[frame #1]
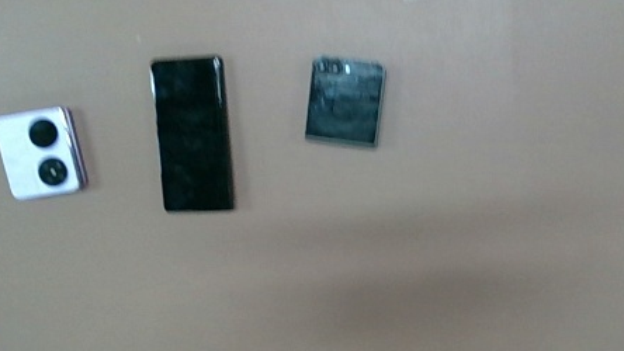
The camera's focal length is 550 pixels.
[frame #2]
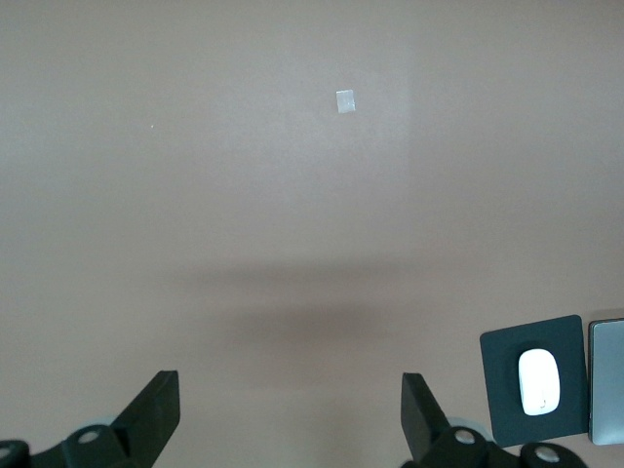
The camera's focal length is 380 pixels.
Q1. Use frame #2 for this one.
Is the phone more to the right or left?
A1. right

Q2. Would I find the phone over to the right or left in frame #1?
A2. left

